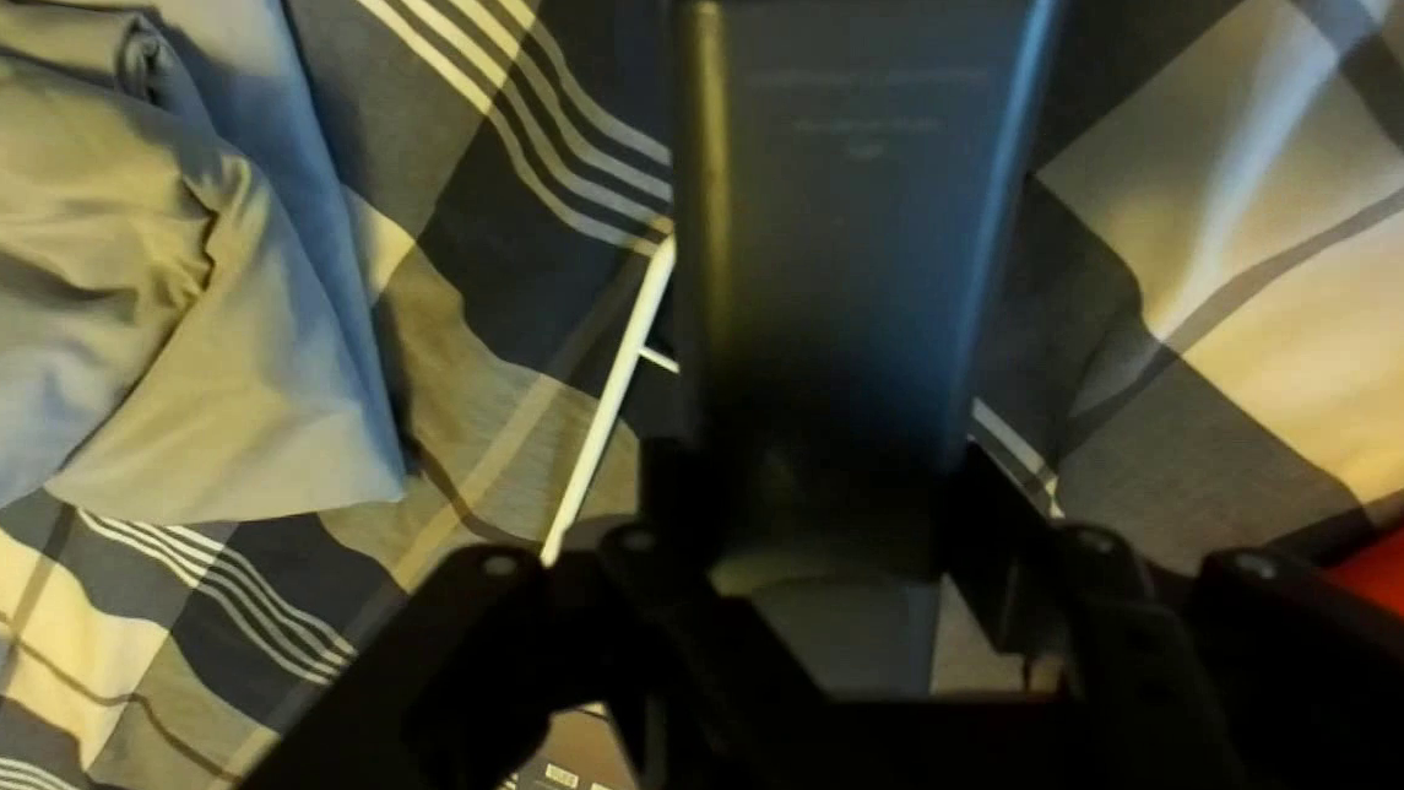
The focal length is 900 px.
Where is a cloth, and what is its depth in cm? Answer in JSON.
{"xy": [113, 364], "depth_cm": 30.3}
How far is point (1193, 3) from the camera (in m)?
0.21
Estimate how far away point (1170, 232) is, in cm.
24.6
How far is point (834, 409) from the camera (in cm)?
13.9
